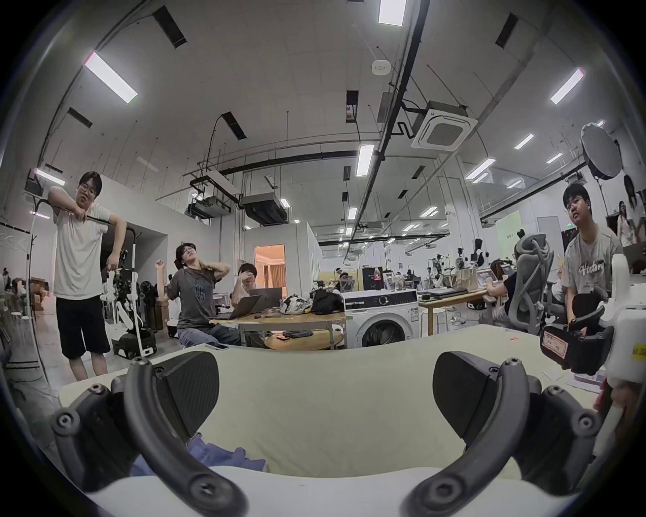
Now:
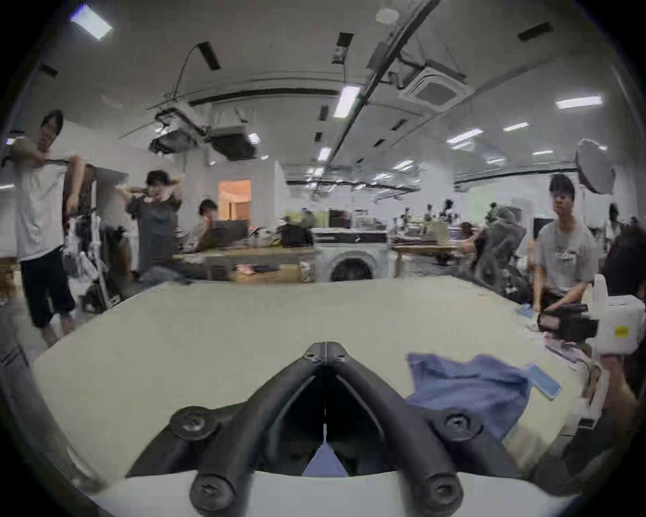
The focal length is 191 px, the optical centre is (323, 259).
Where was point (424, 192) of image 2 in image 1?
[453, 235]
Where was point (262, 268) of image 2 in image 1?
[295, 333]
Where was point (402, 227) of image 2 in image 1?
[437, 275]
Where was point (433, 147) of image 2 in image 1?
[454, 187]
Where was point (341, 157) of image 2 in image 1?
[369, 214]
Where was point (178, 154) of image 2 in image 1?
[214, 220]
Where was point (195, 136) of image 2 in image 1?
[229, 203]
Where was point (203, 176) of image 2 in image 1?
[239, 241]
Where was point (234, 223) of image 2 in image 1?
[267, 290]
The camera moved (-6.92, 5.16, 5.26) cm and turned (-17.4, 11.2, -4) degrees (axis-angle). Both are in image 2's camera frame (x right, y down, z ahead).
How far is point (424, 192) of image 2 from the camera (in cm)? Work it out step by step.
In image 1: (453, 235)
Lens distortion: too large to triangulate
Depth by eye ≈ 598.4 cm
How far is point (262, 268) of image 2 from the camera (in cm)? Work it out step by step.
In image 1: (295, 333)
Lens distortion: small
With the camera's turn undone = (295, 333) rotated by (17.4, -11.2, 4) degrees = (255, 270)
Disparity in x = 255 - 262 = -7 px, too small to triangulate
Depth by eye ≈ 195.3 cm
